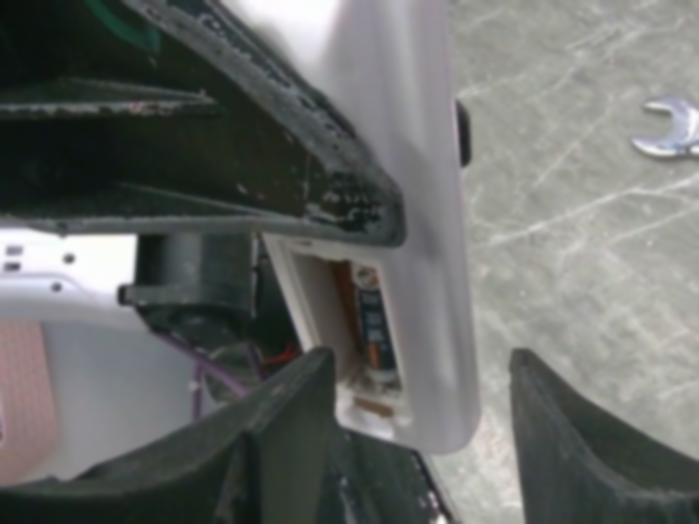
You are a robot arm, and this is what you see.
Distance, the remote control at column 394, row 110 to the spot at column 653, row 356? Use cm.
30.5
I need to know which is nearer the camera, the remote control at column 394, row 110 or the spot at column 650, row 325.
remote control at column 394, row 110
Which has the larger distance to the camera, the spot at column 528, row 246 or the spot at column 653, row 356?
spot at column 528, row 246
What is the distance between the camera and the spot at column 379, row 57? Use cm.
9.4
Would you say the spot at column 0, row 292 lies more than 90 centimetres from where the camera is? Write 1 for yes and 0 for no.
0
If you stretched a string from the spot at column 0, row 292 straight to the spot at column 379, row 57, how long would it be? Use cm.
35.2
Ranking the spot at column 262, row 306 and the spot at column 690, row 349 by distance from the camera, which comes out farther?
spot at column 262, row 306
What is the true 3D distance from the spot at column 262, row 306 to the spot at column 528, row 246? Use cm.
19.6
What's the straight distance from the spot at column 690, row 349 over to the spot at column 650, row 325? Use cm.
2.7
